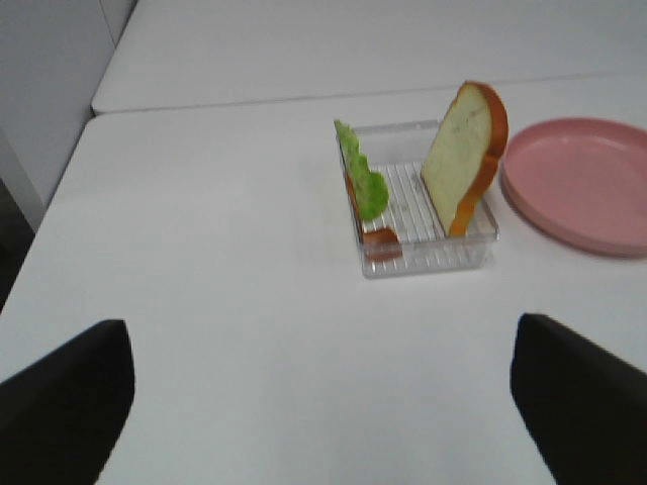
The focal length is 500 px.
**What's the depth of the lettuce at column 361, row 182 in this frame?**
0.544 m

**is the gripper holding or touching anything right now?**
No, the two dark fingers at the bottom corners are apart with nothing between them.

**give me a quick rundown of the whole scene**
A white tabletop holds a clear plastic bin with a slice of bread, a green lettuce piece and some reddish-brown pieces in it. A pink plate sits to the right of the bin, and most of the table is empty. Two dark gripper fingers show at the bottom corners.

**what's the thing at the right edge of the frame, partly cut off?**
It's a round pink plate.

